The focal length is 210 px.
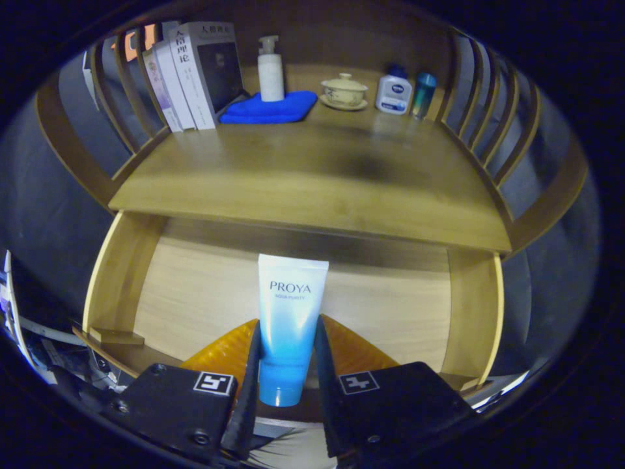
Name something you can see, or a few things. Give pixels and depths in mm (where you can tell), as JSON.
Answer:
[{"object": "tube", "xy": [289, 326], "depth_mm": 120}, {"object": "wooden countertop", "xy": [312, 182], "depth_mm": 183}, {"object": "pump bottle", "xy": [270, 68]}, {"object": "drawer", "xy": [124, 274], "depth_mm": 190}, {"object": "blue cloth", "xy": [270, 108], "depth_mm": 255}, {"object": "lidded cup", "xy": [344, 90], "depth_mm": 261}]

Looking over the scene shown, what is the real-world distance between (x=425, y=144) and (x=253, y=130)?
24.2 cm

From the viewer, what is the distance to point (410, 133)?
25.8cm

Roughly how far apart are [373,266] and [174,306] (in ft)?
0.912

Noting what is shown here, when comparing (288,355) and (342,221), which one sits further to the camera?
(342,221)

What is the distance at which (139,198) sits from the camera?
0.170 meters

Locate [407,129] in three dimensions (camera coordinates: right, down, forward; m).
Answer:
(0.156, -0.188, 0.266)

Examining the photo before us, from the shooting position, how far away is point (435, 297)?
0.833 ft

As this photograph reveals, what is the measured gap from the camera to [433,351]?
0.694 feet

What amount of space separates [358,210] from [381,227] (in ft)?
0.080

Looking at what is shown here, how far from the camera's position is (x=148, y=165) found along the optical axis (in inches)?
8.01

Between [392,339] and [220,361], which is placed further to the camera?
[392,339]

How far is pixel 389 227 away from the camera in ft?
0.526

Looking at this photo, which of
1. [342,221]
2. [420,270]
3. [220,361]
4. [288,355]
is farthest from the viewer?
[420,270]

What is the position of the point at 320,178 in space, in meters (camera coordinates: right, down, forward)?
(0.008, -0.058, 0.187)

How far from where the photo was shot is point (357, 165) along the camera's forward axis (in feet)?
0.660

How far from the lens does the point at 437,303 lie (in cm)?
24.9

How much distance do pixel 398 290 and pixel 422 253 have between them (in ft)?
0.264
